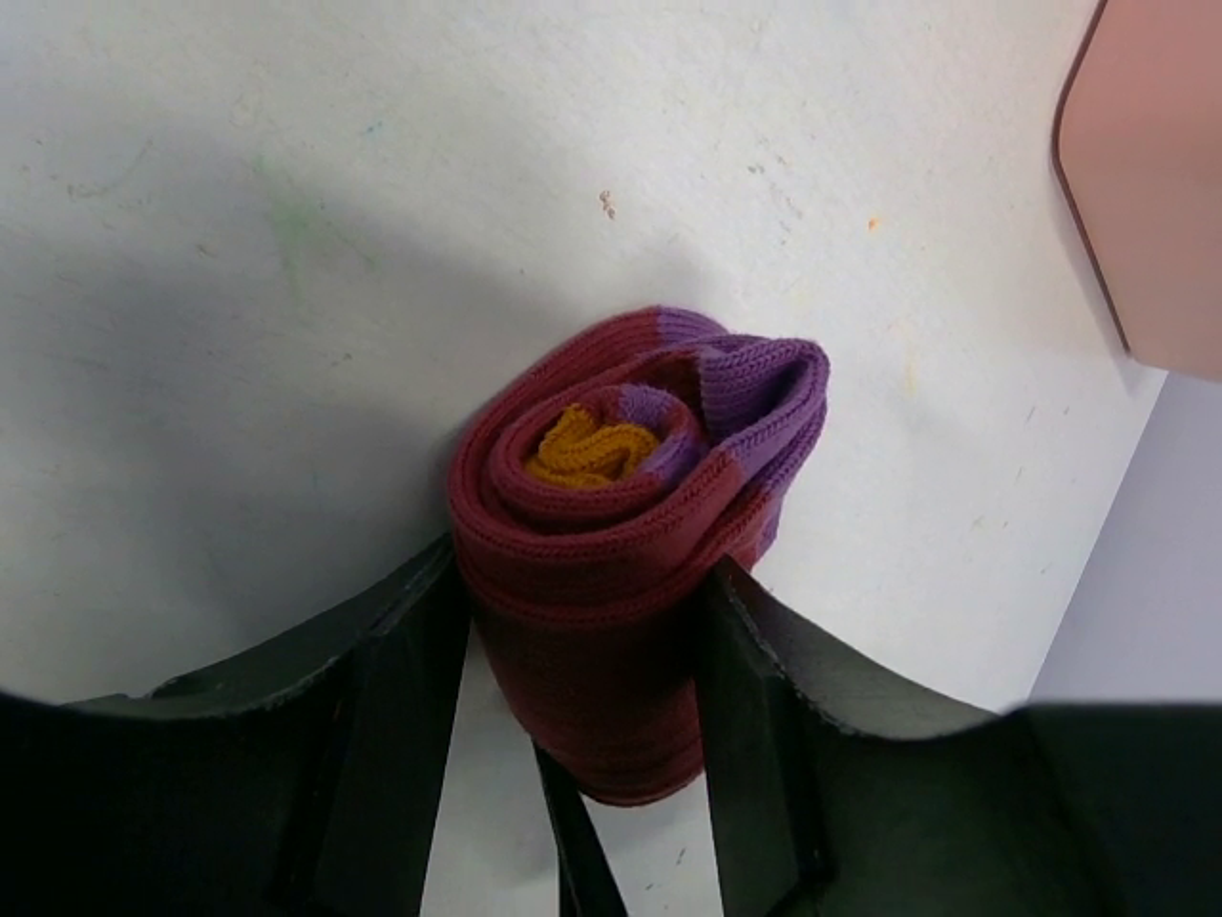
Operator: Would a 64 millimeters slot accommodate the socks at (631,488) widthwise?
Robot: Yes
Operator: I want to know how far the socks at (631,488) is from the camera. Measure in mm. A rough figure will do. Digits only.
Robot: 122
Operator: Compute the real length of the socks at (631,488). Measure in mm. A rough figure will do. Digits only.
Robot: 98
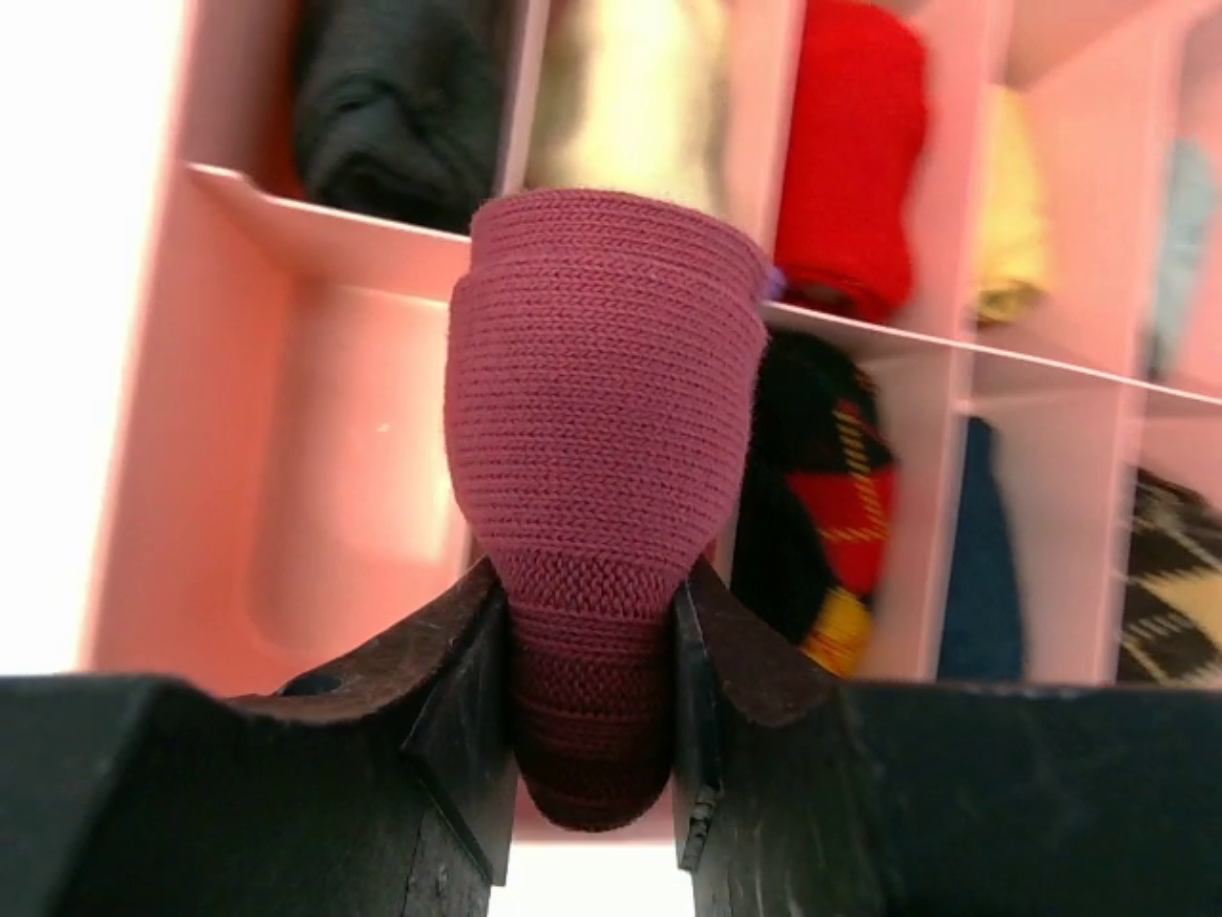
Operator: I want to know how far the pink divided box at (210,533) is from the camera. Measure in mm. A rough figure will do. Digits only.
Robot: 177
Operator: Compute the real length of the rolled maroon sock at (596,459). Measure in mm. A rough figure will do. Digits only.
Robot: 85
